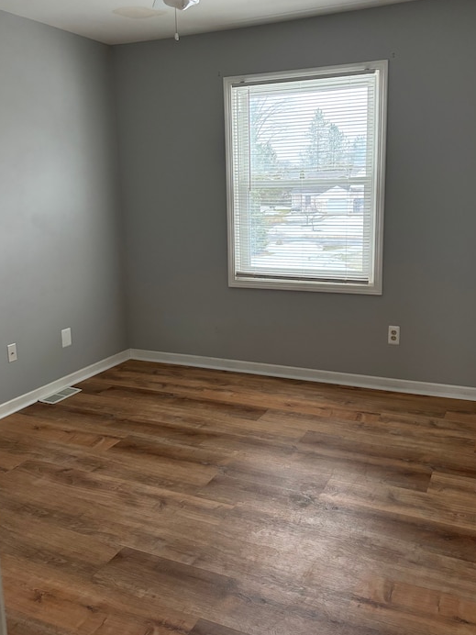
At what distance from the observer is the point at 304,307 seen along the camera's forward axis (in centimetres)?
412

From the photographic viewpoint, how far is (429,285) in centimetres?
372

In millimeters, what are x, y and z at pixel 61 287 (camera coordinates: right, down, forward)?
(-1272, -217, 4099)

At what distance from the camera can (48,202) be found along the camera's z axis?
3900mm

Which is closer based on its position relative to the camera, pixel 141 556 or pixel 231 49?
pixel 141 556

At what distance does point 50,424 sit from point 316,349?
1882 mm

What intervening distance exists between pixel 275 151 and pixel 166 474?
234cm

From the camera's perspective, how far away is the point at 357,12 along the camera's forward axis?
3.59 m

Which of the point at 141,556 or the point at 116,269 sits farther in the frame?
the point at 116,269

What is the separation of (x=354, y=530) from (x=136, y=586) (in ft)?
2.97

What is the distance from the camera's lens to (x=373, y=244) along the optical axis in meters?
3.81

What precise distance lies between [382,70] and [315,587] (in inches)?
119

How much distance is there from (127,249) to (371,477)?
279 centimetres

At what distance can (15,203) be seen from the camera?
11.9 ft

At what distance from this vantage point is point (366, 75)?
11.9 feet

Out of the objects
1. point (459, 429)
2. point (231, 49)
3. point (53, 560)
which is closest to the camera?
point (53, 560)

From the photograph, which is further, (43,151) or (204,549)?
(43,151)

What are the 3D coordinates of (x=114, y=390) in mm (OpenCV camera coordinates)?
(-885, 519, 4093)

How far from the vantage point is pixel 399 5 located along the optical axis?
3.47 metres

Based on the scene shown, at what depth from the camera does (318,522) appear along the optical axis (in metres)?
2.46

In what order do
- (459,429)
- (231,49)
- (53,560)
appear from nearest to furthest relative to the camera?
(53,560)
(459,429)
(231,49)

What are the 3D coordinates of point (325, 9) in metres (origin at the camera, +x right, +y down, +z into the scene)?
(0.56, -1.98, 3.56)

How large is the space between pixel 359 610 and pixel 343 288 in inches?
92.4
